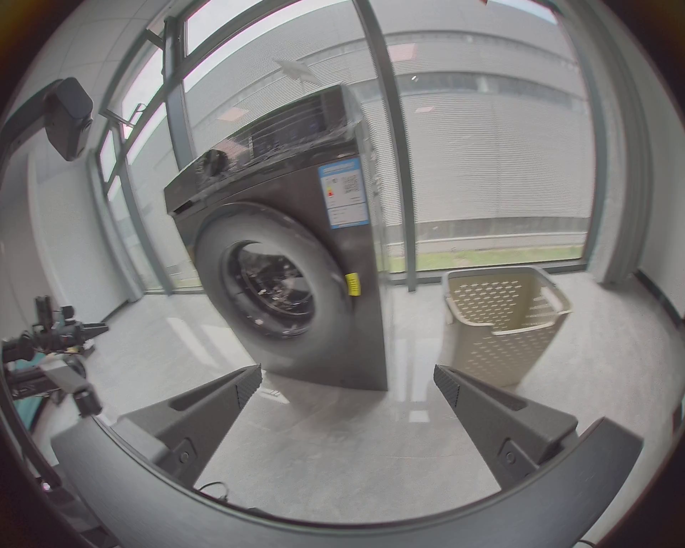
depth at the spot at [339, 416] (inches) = 22
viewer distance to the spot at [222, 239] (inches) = 16
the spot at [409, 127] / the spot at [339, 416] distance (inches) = 50
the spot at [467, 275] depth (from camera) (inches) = 22
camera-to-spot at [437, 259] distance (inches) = 43
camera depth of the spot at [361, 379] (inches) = 22
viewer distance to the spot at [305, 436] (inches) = 19
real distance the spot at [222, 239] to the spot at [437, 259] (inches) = 44
